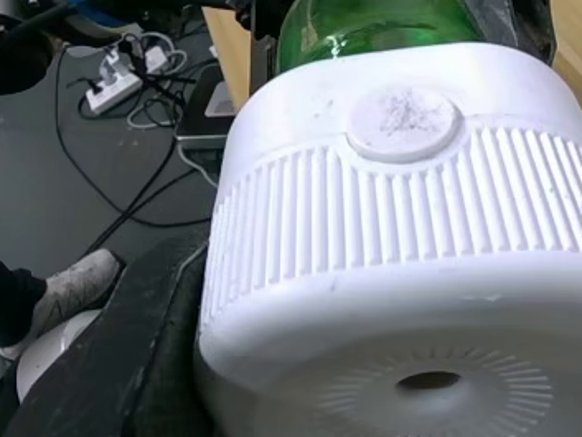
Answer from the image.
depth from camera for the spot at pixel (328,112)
0.07 meters from the camera.
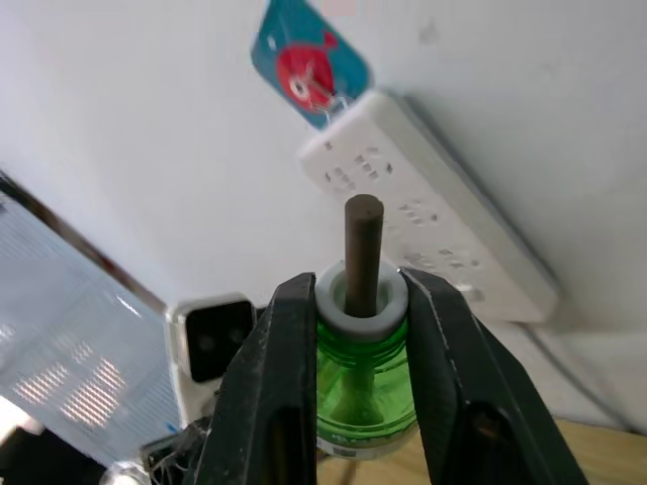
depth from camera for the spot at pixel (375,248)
0.08 meters from the camera.
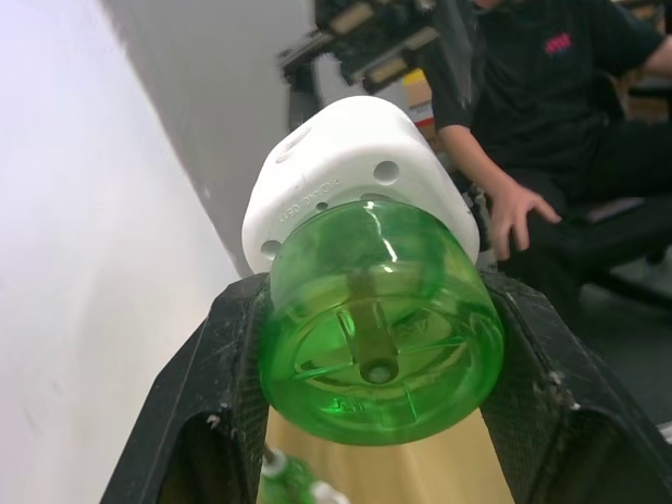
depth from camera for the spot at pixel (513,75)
0.95 meters from the camera.
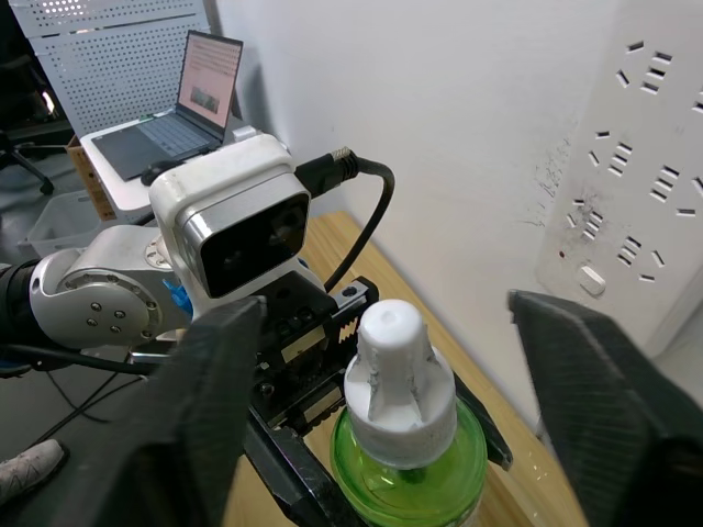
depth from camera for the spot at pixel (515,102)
0.29 meters from the camera.
